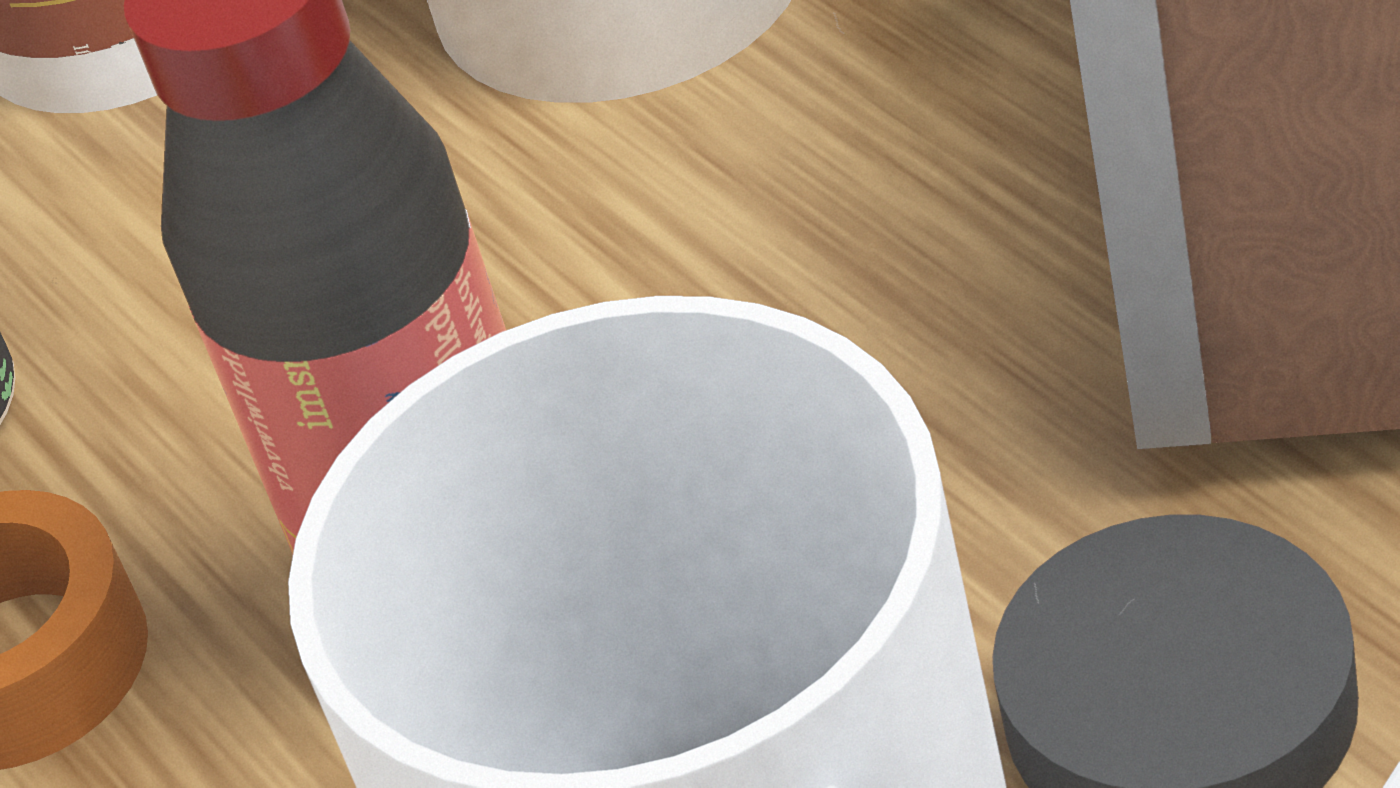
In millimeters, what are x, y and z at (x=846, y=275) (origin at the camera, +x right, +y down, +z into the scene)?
(27, -22, 606)

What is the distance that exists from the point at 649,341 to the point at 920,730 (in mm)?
73

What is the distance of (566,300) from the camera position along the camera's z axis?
61.6cm

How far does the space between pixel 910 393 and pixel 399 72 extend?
0.493 feet

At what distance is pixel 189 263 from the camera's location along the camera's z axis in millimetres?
493

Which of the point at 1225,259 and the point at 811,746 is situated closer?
the point at 811,746

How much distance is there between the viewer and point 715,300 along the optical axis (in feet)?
1.510

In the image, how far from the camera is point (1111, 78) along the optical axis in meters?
0.487

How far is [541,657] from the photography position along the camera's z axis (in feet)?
1.643

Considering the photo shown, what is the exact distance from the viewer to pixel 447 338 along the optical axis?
0.506 metres

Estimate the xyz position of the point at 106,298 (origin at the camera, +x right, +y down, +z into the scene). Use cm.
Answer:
(-11.5, -1.9, 64.3)

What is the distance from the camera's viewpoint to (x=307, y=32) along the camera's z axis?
470 millimetres

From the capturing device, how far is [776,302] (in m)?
0.605

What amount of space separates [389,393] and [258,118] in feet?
0.167

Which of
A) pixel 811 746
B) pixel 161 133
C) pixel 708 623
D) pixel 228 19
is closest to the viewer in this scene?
pixel 811 746

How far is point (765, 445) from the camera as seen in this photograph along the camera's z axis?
1.560 ft

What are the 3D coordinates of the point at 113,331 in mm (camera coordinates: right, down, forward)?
(-112, -12, 635)

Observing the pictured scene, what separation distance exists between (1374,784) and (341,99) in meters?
0.186

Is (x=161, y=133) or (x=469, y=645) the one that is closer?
(x=469, y=645)

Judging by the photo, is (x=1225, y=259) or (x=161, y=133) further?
(x=161, y=133)

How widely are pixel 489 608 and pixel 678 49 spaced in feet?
0.627

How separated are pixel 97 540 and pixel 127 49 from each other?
5.70 inches

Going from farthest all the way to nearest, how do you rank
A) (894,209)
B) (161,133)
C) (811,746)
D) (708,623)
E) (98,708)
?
(161,133)
(894,209)
(98,708)
(708,623)
(811,746)
